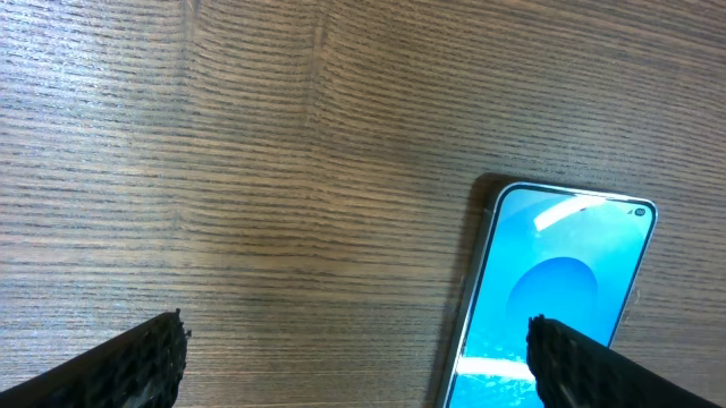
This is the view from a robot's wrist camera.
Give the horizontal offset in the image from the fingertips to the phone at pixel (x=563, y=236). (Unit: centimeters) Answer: About 7.5 centimeters to the right, I think.
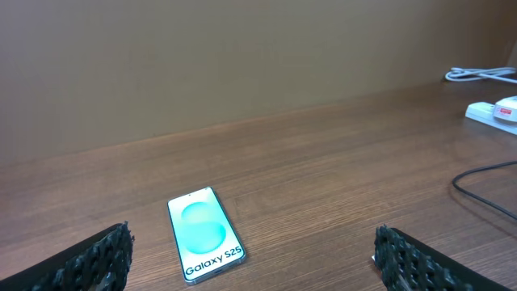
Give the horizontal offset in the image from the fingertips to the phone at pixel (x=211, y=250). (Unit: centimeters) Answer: About 5.4 centimeters to the left, I think.
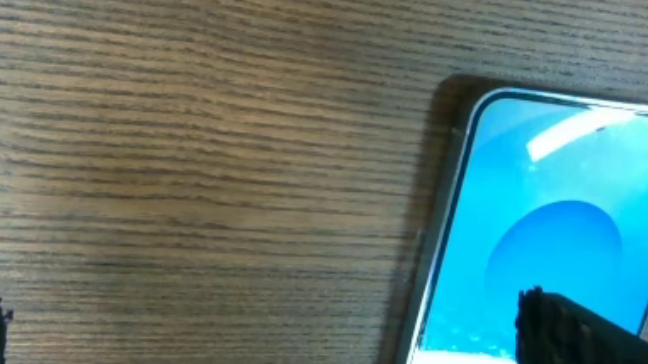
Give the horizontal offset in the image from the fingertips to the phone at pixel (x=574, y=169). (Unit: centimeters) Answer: About 7.6 centimeters to the right, I think.
